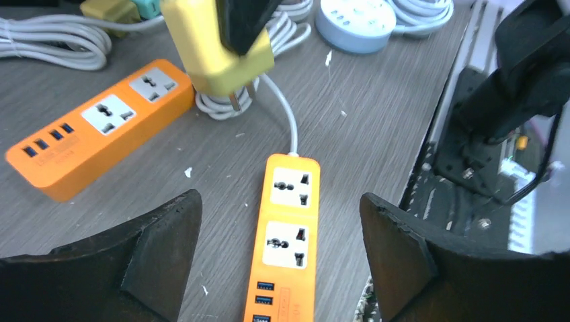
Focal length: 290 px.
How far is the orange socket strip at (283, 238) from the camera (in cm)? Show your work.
Real span ~ 4.7 cm
Edges: (256, 237), (316, 241)
Span in the image = sqrt((316 - 256)**2 + (241 - 237)**2) = 60 px
Depth = focal length * real span / span in the image = 290 * 4.7 / 60 = 22.7 cm
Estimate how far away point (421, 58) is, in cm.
41.5
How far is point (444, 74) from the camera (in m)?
0.41
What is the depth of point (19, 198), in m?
0.24
